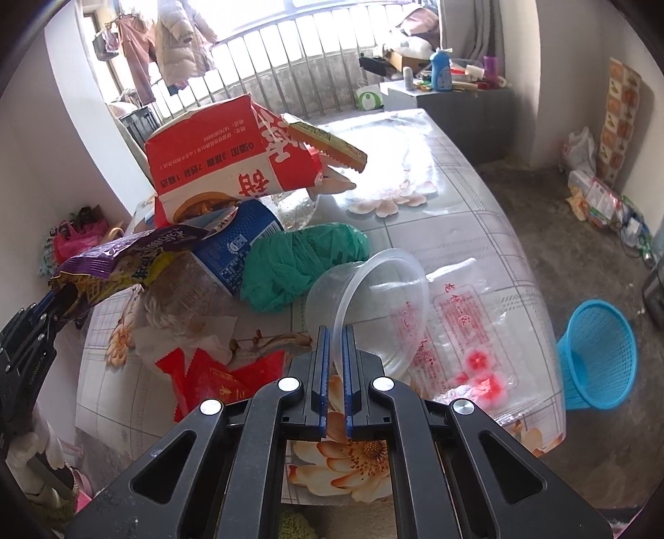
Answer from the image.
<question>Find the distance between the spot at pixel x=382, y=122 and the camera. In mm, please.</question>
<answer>429</answer>
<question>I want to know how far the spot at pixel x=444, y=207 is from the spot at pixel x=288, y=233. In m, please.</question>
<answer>0.172</answer>
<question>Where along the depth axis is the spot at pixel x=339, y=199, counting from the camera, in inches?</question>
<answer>11.9</answer>
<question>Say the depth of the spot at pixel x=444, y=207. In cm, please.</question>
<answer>25.8</answer>
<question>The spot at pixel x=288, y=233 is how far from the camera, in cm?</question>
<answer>19.5</answer>
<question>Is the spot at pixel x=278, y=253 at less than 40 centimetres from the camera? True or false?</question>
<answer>True</answer>
